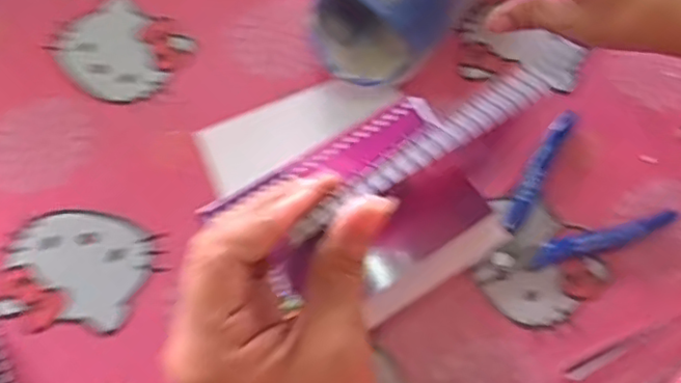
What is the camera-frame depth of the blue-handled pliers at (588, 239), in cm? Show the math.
Edges: (557, 117), (667, 225)
Real size across the view ≈ 9.3 cm
Size in the image = √((667 - 557)² + (225 - 117)²) = 154 px
Focal length ≈ 650 px
Distance = focal length · real size / size in the image = 650 · 9.3 / 154 = 39.3 cm
